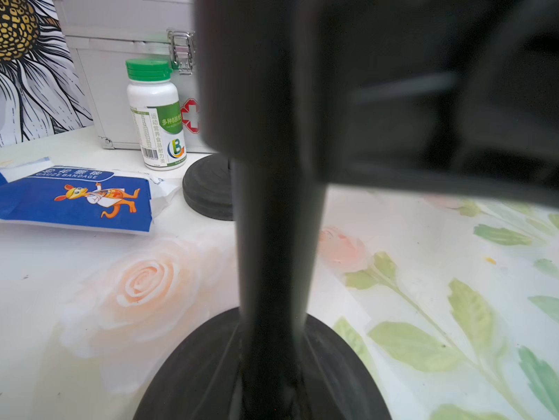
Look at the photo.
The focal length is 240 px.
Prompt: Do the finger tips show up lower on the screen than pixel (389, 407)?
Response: no

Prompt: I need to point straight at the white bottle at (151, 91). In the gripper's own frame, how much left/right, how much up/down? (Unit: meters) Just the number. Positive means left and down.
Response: +0.124, -0.075

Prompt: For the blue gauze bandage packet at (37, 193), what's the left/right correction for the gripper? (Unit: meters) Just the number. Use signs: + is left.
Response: +0.181

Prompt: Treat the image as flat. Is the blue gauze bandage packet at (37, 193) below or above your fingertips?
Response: above

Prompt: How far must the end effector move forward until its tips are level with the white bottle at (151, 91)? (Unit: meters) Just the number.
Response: 0.203

